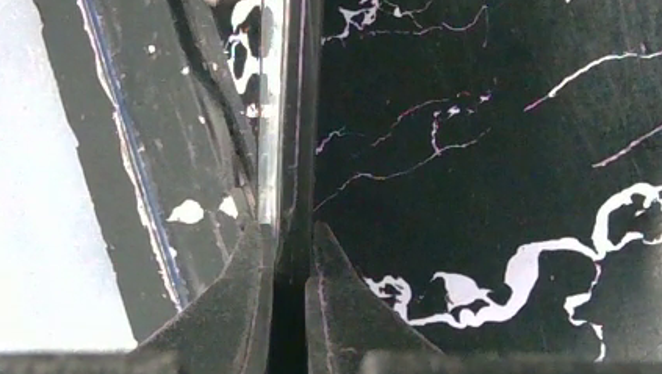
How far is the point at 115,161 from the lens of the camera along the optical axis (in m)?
0.398

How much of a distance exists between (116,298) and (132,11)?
176 millimetres

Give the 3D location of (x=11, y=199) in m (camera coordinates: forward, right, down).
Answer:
(0.488, -0.235, 0.009)

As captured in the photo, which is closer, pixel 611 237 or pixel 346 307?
pixel 346 307

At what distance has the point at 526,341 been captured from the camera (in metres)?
0.255

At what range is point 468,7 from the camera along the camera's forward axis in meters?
0.244

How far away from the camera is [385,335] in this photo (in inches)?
3.39

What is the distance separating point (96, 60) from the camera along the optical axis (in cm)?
39.3

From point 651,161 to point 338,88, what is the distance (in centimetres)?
12.4

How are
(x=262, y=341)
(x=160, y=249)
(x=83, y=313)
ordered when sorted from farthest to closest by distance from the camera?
(x=83, y=313) > (x=160, y=249) > (x=262, y=341)

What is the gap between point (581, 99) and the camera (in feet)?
0.741

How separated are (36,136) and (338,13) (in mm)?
270

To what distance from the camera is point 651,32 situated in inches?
8.23

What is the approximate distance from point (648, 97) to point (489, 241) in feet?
0.250

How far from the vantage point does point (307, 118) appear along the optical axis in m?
0.109

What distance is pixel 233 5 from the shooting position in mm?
316

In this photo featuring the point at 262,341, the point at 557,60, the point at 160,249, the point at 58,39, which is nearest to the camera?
the point at 262,341

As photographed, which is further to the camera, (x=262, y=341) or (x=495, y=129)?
(x=495, y=129)

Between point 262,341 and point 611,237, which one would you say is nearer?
point 262,341

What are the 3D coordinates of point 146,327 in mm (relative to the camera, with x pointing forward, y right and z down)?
(407, -111, 84)

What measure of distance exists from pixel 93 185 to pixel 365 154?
0.690ft

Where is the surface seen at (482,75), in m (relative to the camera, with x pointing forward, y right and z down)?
(0.245, 0.054, -0.040)

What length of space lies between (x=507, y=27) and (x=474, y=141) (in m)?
0.043
